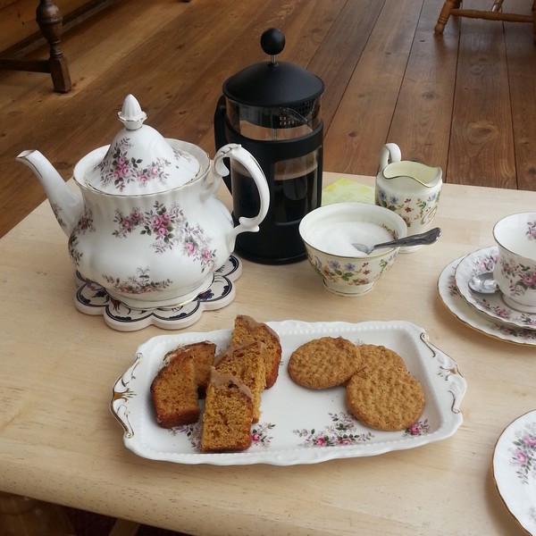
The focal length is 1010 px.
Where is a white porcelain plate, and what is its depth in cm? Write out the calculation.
Pixel: (293, 403)
Edges: (113, 414), (464, 389)
Size in pixels = sqrt((464 - 113)^2 + (414 - 389)^2) = 352 px
Real size: about 30.1 cm
Distance from the camera = focal length * real size / size in pixels = 1010 * 30.1 / 352 = 86.4 cm
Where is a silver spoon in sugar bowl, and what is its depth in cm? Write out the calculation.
Pixel: (404, 241)
Edges: (355, 248), (440, 234)
Size in pixels = sqrt((440 - 355)^2 + (248 - 234)^2) = 86 px
Real size: about 8.3 cm
Distance from the camera = focal length * real size / size in pixels = 1010 * 8.3 / 86 = 97.5 cm
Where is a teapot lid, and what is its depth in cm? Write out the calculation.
Pixel: (140, 159)
Edges: (89, 166), (199, 163)
Size in pixels = sqrt((199 - 89)^2 + (166 - 163)^2) = 110 px
Real size: about 10.0 cm
Distance from the camera = focal length * real size / size in pixels = 1010 * 10.0 / 110 = 91.8 cm
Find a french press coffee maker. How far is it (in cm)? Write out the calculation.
Pixel: (277, 148)
Edges: (270, 29), (277, 263)
Size in pixels = sqrt((277 - 270)^2 + (263 - 29)^2) = 234 px
Real size: about 23.4 cm
Distance from the camera = focal length * real size / size in pixels = 1010 * 23.4 / 234 = 101.0 cm
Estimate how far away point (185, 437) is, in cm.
85.0
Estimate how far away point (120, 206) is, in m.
0.911
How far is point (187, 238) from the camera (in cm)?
93.5
